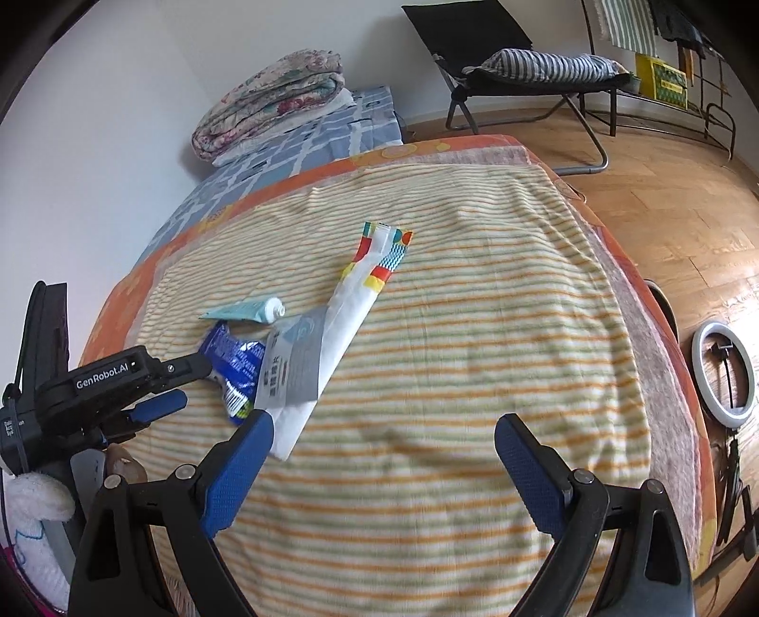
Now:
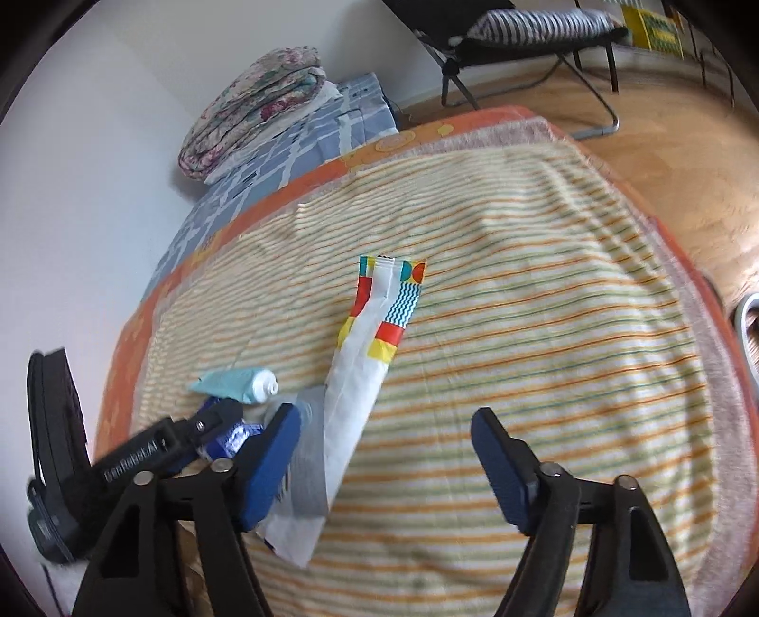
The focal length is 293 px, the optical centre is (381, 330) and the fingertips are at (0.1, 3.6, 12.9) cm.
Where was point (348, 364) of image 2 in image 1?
[347, 290]
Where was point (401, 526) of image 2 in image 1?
[376, 413]
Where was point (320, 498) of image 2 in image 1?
[313, 385]
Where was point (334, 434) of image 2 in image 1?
[331, 337]
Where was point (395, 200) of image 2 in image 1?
[394, 193]
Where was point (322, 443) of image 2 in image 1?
[320, 345]
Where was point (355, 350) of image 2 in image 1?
[354, 282]
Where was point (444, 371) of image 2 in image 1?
[418, 303]
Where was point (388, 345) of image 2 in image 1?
[379, 280]
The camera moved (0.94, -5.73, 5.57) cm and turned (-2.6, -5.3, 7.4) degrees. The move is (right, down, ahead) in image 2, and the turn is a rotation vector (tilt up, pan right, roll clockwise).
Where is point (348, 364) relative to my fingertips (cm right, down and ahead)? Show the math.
In image 1: (347, 290)
Lens distortion: small
With the camera's turn undone = (347, 290) rotated by (2.6, 5.3, -7.4) degrees = (368, 280)
Disparity in y = 280 - 364 = -84 px
Pixels from centre = 280 - 330 = -50 px
Depth = (focal length × move down - pixels from centre × move ahead) / disparity = (293 × (-5.73) - (-50) × 5.57) / (-84) = (-1678.89 - (-278.5)) / (-84) = -1400.39 / (-84) = 16.7 cm
Right of the camera = (x - centre x) × depth / focal length = (348 - 381) × 16.7 / 293 = -1.9 cm
Down from the camera = (y - centre y) × depth / focal length = (364 - 330) × 16.7 / 293 = 1.9 cm
Offset = (right, down, depth) - fingertips = (-1.9, 1.9, 16.7) - (0.1, 3.6, 12.9) = (-2.0, -1.7, 3.8) cm
Is that point where the fingertips would close? no
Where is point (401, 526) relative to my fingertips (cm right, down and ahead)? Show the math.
In image 1: (376, 413)
Lens distortion: too large to triangulate
Depth by eye ≈ 12.5 cm
Right of the camera ≈ 1.0 cm
Down from the camera ≈ 10.0 cm
Offset = (right, down, depth) - fingertips = (1.0, 10.0, 12.5) - (0.1, 3.6, 12.9) = (0.9, 6.4, -0.4) cm
Is that point where the fingertips would close? no
